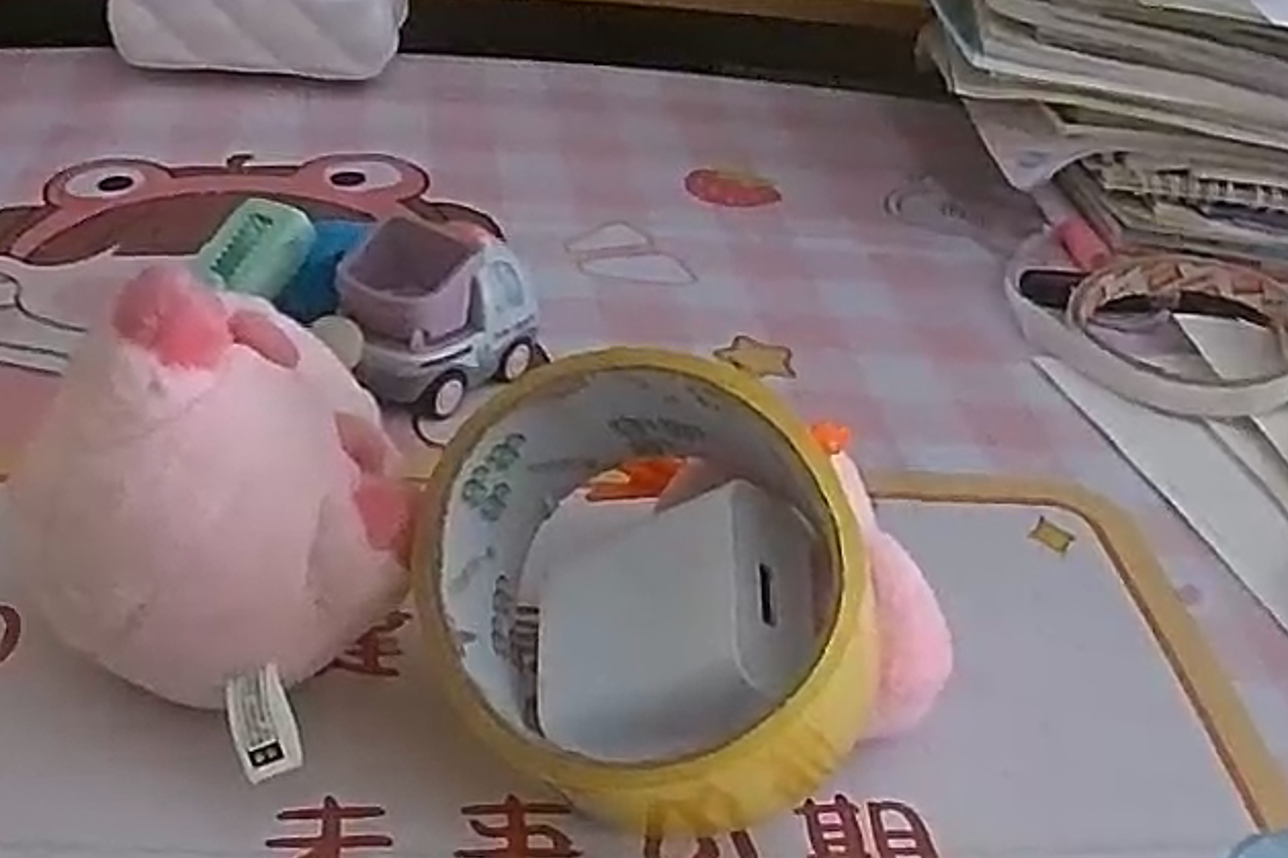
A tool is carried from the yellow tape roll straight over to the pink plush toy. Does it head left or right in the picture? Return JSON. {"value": "left"}
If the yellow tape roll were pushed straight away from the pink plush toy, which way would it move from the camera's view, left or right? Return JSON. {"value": "right"}
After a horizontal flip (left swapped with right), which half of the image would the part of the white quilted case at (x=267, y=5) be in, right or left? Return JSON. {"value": "right"}
